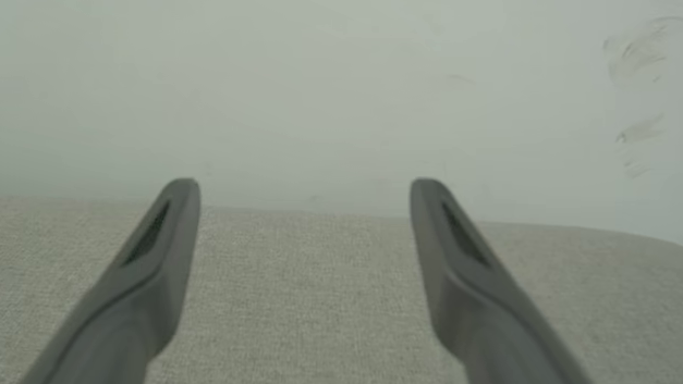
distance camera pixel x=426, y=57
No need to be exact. It's about 22 in away.
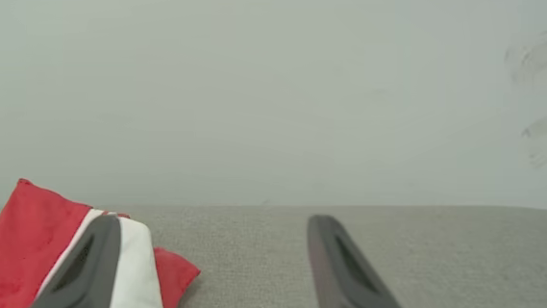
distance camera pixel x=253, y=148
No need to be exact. It's about 26 in away.
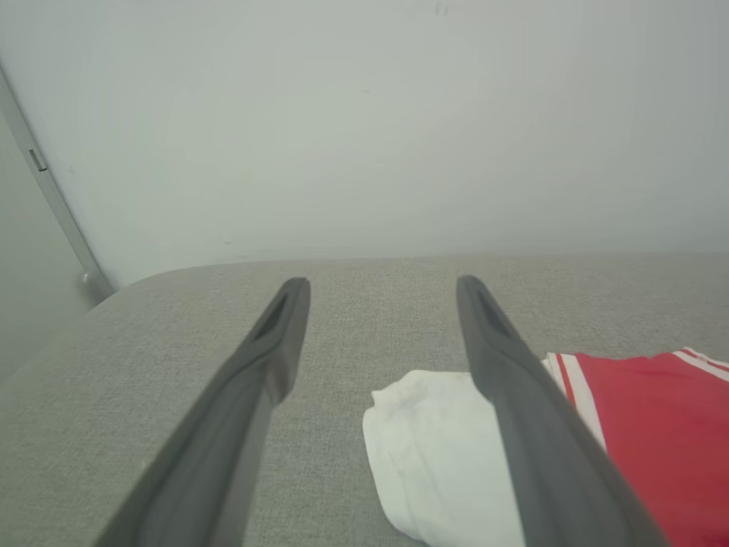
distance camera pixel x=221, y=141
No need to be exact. It's about 23 in away.
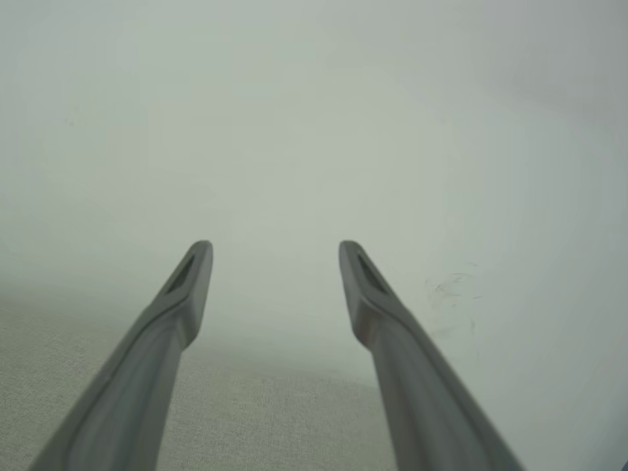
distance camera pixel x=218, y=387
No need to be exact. It's about 14 in away.
